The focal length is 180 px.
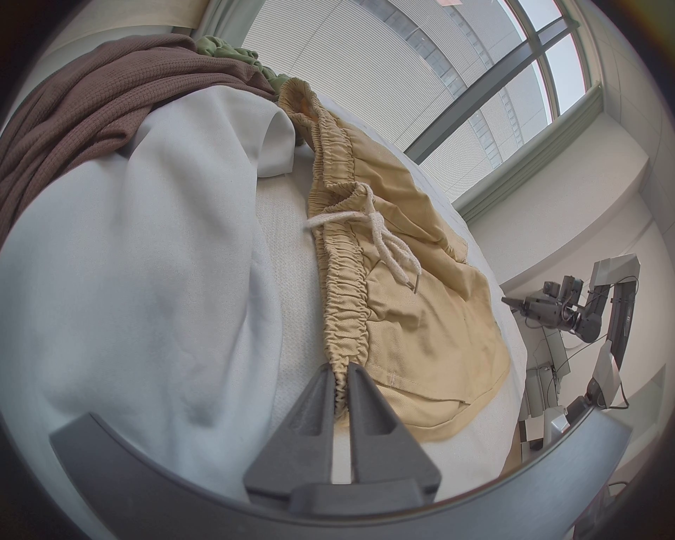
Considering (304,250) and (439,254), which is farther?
(439,254)

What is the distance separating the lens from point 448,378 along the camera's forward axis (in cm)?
13.2

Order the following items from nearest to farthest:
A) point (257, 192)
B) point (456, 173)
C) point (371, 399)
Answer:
point (371, 399)
point (257, 192)
point (456, 173)

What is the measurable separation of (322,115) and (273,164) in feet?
0.221

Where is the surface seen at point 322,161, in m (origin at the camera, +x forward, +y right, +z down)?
(0.140, -0.013, -0.091)

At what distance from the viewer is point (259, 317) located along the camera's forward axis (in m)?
0.072

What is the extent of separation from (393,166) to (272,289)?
156 millimetres

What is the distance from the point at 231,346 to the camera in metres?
0.055

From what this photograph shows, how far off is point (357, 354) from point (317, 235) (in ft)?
0.280

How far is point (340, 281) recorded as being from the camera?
10.9cm

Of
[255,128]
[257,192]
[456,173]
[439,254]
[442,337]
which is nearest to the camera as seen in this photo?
[255,128]

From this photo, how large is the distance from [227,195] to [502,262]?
221.1 centimetres

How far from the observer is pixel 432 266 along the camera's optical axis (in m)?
0.208

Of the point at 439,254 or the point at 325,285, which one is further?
the point at 439,254

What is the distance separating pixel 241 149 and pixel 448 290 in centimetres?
26.8

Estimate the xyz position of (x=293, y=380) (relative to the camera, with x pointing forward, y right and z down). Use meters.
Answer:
(0.080, -0.022, 0.054)

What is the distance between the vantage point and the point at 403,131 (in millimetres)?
1086

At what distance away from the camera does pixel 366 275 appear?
0.404 feet

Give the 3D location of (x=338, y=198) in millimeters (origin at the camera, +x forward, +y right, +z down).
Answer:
(147, 0, -60)

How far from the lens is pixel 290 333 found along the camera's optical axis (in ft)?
0.301

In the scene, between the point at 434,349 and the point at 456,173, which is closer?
the point at 434,349

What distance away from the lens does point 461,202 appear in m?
1.491

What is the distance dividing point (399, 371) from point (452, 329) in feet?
0.411
